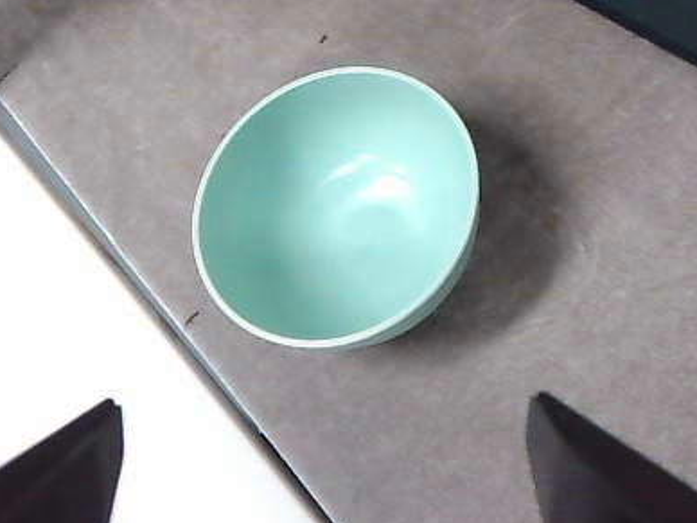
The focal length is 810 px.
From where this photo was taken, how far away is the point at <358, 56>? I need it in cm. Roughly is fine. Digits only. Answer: 41
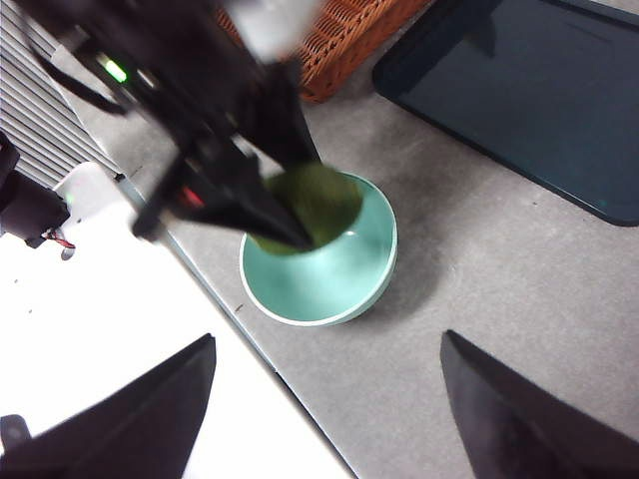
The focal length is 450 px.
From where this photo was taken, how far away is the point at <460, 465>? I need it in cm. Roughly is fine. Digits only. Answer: 28
